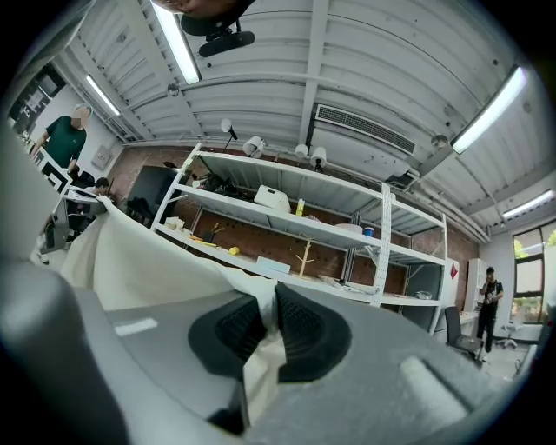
(1) Depth to the spot at (296,163), please.
1: 1.3 meters
2: 0.9 meters
3: 1.8 meters
4: 0.7 meters
Solution: 3: 1.8 meters
(2) Find the real distance, not the image one, between the spot at (262,254) and the spot at (223,248).
1: 0.5 meters
2: 0.9 meters
3: 0.3 meters
4: 1.8 meters
Solution: 1: 0.5 meters
(3) How far is the spot at (317,121) from me, looking through this camera?
1: 1.2 meters
2: 0.8 meters
Solution: 1: 1.2 meters
(4) How far is the spot at (330,162) from the spot at (296,163)?
1: 0.5 meters
2: 0.3 meters
Solution: 1: 0.5 meters
(5) The spot at (223,248) is how far from the camera?
1: 1.5 meters
2: 0.7 meters
3: 2.2 meters
4: 1.1 meters
Solution: 1: 1.5 meters
(6) Where along the depth axis is the spot at (226,245), counting from the camera?
1: 2.4 meters
2: 1.0 meters
3: 1.5 meters
Solution: 3: 1.5 meters
